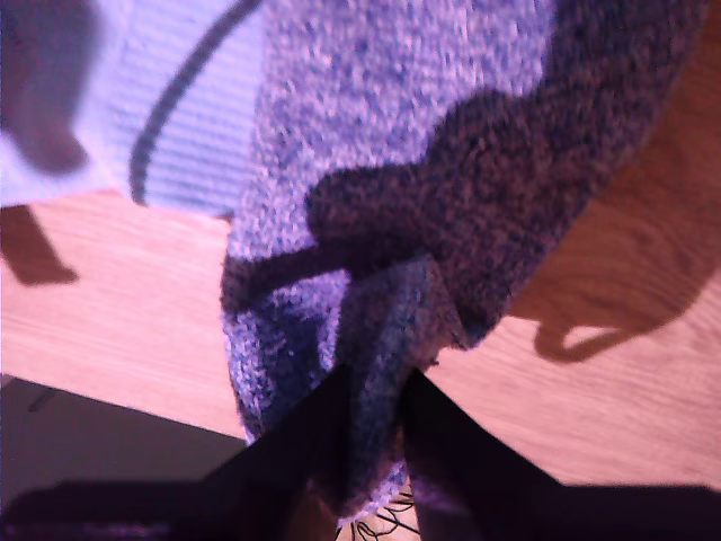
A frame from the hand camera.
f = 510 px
**Is pixel (x=134, y=392) further away from the camera than pixel (x=230, y=151)? Return a boolean.**
true

**quick q: pixel (x=632, y=233) under 8cm from the cam? Return a boolean.**
false

**Need the camera-distance difference: pixel (x=20, y=234) minus pixel (x=486, y=179). I need it in cm.**
2.9cm

